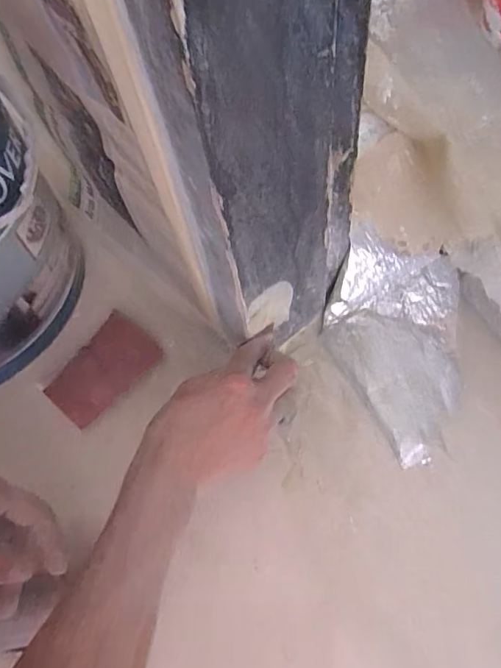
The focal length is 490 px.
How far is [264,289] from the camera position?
0.387 m

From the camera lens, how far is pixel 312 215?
35.2 centimetres

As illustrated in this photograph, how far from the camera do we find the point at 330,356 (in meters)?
0.483

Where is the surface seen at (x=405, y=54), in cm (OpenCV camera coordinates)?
(23.8, -43.0, 66.8)

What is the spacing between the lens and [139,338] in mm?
495

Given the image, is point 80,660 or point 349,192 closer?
point 80,660

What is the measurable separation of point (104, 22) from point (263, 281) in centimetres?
20.4

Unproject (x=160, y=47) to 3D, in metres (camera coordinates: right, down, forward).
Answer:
(-0.041, -0.131, 0.207)

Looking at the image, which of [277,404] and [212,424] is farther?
[277,404]

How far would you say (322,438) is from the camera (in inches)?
17.88

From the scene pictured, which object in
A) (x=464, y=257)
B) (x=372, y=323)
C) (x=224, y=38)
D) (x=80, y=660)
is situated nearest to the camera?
(x=224, y=38)

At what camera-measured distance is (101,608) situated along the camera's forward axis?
11.97 inches

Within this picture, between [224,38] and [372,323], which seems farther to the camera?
[372,323]

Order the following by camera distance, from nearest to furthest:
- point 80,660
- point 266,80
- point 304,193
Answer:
point 266,80
point 80,660
point 304,193

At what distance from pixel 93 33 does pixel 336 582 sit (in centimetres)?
42.3

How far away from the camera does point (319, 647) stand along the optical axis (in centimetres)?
40.4

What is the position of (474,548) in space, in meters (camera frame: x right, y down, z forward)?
(0.183, 0.169, 0.409)

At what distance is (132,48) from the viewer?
231 millimetres

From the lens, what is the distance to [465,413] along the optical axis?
0.448 metres

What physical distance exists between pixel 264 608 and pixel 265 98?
1.250 ft

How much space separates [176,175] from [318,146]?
93mm

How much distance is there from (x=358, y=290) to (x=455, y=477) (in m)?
0.187

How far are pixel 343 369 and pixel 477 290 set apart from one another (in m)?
0.157
